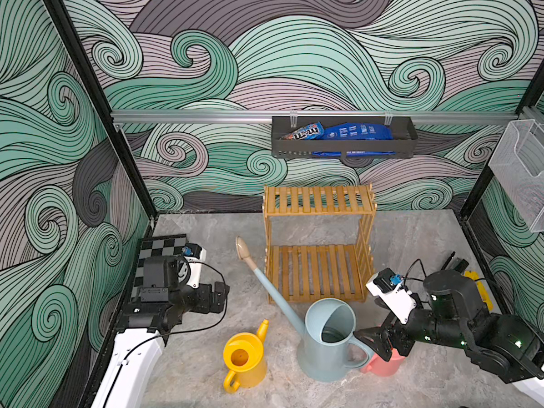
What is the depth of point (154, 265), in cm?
58.9
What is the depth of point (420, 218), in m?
1.229
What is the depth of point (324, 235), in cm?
116.9
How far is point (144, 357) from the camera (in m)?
0.489
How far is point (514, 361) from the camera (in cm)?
42.9
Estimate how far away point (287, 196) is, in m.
1.211
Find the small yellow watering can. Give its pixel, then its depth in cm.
(245, 363), 75.9 cm
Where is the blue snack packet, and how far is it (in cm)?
(382, 131), 94.0 cm
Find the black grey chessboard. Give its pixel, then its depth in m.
(171, 246), 1.088 m
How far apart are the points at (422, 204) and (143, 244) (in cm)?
100.9
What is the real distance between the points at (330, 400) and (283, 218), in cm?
63.1
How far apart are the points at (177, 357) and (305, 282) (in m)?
0.419
